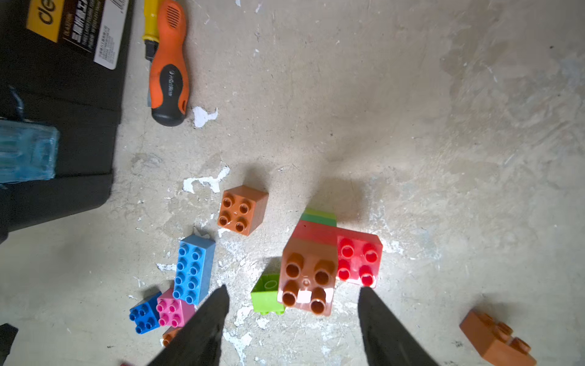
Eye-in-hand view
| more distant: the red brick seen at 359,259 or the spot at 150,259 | the spot at 150,259 |
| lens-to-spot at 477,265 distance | 18.6 cm |
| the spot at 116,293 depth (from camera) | 27.3 cm |
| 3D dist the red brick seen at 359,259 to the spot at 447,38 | 18.6 cm |
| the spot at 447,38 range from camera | 17.3 cm |
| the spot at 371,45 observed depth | 18.4 cm |
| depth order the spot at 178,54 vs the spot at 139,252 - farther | the spot at 139,252 |
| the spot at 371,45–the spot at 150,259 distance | 33.0 cm |
